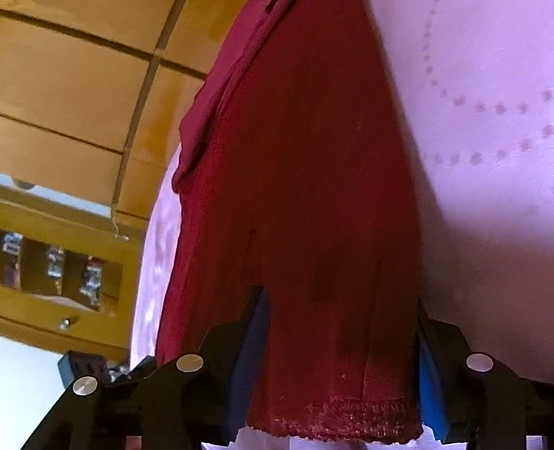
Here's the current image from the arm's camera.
The range from the camera to the spot at (96, 16) is 54 cm.
The Euclidean distance from the spot at (484, 401) to the spot at (309, 116) measures 16 cm.
From the lens, the spot at (187, 107) is about 79 cm away.
The camera's distance to the spot at (149, 75) comes out to 69 cm.
The spot at (321, 304) appears at a camera distance of 14 cm.
